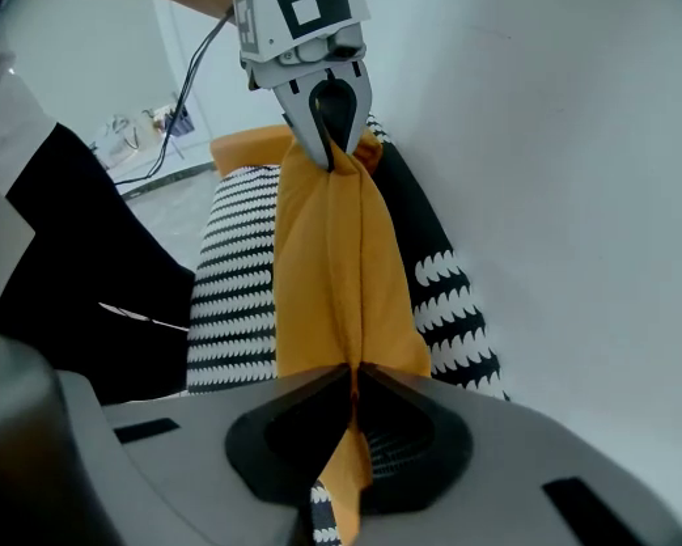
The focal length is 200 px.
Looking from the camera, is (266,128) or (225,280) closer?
(225,280)

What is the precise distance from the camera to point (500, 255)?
0.728 feet

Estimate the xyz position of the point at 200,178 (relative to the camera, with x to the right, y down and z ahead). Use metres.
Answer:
(-1.130, -0.728, 1.313)

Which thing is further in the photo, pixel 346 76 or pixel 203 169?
pixel 203 169

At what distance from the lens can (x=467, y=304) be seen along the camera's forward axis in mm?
269

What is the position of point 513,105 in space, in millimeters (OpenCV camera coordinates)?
(210, -205, 141)

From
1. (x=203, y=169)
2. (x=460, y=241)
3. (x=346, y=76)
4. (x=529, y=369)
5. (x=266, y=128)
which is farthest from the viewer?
(x=203, y=169)

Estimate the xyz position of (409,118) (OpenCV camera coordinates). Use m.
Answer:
(0.154, -0.360, 0.367)

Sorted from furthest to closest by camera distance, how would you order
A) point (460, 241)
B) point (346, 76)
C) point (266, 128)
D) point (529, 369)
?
1. point (266, 128)
2. point (460, 241)
3. point (529, 369)
4. point (346, 76)

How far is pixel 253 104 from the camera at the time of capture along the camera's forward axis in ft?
3.308

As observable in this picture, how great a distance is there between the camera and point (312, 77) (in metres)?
0.129

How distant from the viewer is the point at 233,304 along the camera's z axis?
1.831ft

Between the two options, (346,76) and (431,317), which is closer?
(346,76)

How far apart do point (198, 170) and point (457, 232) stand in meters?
1.883

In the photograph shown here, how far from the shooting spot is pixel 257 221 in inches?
26.63

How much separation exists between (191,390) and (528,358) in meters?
0.798

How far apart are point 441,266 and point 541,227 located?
0.162 m

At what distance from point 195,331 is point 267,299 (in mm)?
261

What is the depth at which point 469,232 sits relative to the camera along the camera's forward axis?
27.5 cm

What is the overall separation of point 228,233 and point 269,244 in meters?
0.174

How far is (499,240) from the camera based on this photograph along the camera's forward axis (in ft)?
0.724

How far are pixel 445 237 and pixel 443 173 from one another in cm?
12.1

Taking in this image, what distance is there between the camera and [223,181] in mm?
800
